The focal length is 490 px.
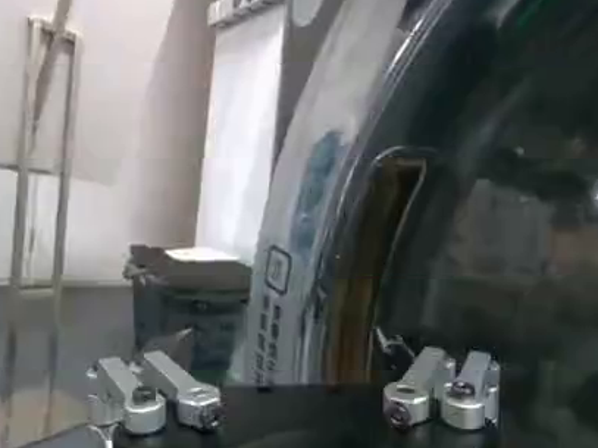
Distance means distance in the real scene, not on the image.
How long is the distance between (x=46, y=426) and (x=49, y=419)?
4.6 centimetres

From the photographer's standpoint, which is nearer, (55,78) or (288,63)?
(288,63)

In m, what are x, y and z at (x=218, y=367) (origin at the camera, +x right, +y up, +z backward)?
(-0.252, -0.444, -1.487)

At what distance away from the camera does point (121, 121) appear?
1.427 metres

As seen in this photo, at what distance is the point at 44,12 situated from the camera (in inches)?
48.42

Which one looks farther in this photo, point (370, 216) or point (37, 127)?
point (37, 127)

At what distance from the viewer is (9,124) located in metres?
1.236

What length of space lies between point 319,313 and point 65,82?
1313 mm

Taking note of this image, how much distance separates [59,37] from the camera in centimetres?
126.9

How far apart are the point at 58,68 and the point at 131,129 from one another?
26.3cm

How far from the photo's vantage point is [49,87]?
1.280 meters

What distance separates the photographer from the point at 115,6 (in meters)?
1.337

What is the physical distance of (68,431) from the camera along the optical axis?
3.915 ft

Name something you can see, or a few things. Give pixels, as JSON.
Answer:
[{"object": "metal stand", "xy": [34, 210]}]

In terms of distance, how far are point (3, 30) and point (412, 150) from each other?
131.9 cm

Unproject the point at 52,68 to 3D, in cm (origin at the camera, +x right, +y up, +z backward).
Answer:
(-67.2, 42.3, -127.7)

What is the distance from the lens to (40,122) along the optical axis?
1.283 metres

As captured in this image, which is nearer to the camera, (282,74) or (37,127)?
(282,74)
